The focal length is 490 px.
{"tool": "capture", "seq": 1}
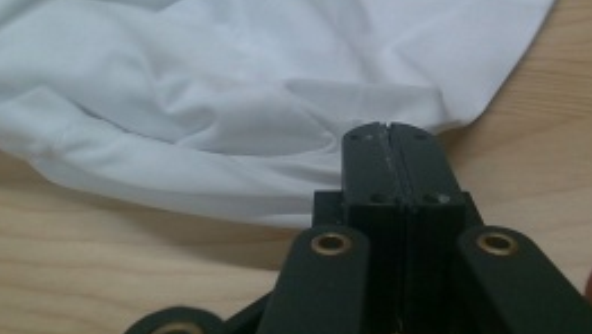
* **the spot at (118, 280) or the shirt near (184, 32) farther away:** shirt near (184, 32)
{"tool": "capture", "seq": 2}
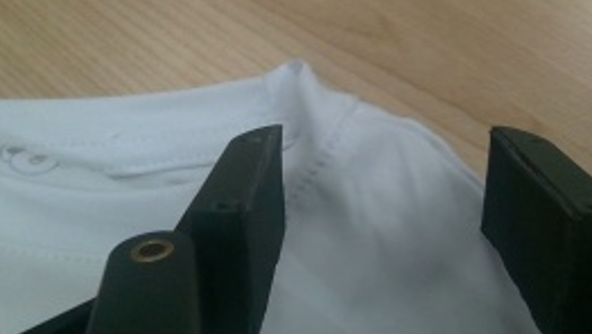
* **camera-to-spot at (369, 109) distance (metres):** 0.13
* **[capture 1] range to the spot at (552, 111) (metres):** 0.14
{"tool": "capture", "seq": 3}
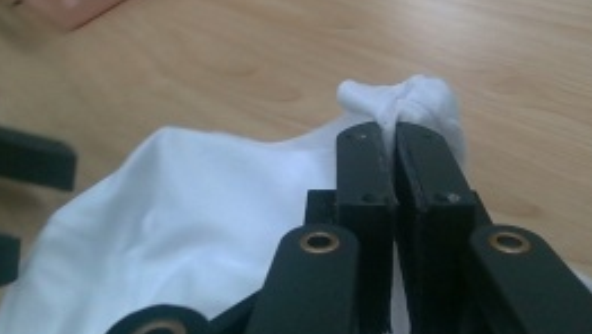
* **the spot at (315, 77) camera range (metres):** 0.27
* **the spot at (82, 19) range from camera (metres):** 0.39
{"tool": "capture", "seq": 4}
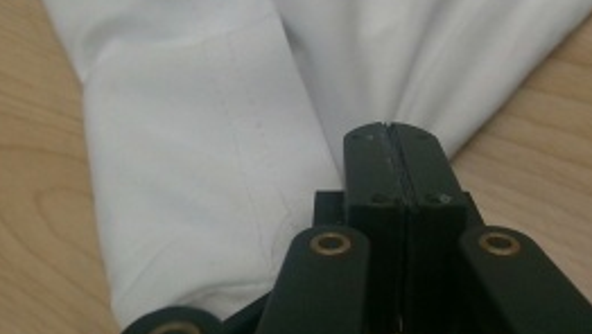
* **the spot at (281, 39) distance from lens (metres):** 0.11
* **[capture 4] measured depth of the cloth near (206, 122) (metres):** 0.11
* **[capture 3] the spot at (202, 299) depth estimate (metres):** 0.19
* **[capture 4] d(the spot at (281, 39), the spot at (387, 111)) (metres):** 0.03
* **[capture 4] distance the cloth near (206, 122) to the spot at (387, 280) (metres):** 0.05
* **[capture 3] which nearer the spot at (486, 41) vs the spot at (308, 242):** spot at (308, 242)
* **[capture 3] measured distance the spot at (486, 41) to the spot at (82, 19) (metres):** 0.31
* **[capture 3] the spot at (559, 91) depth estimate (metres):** 0.21
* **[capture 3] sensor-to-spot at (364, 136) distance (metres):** 0.10
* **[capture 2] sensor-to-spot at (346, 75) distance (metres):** 0.13
